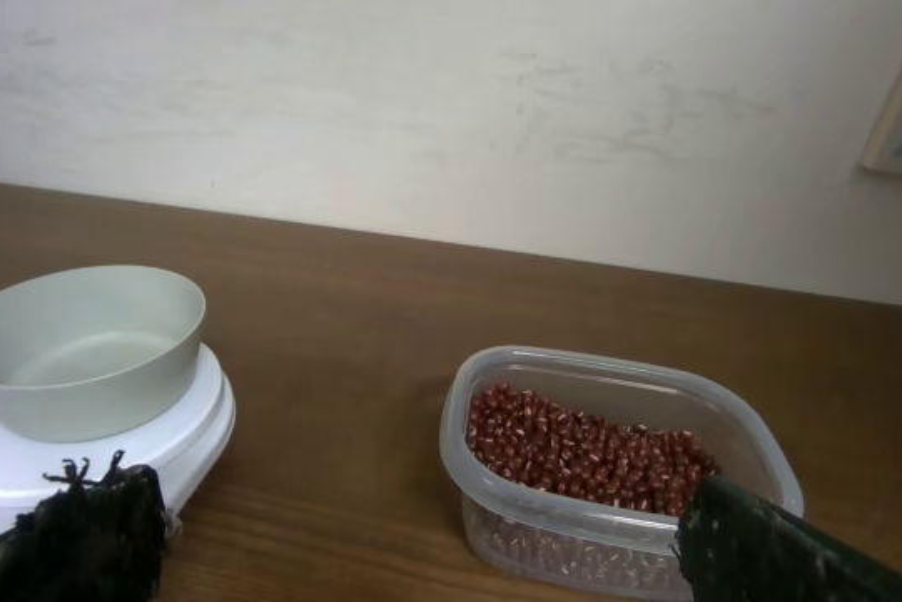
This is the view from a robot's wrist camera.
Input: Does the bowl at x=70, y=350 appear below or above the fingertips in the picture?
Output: In the picture, the bowl at x=70, y=350 is above the fingertips.
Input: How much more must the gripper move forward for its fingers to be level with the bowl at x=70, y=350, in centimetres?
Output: 21.2 cm.
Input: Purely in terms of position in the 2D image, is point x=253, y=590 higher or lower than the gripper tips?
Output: In the 2D image, point x=253, y=590 appears lower than the gripper tips.
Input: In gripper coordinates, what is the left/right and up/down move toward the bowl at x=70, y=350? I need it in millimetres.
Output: It's 221 mm left and 92 mm down in the gripper's frame.
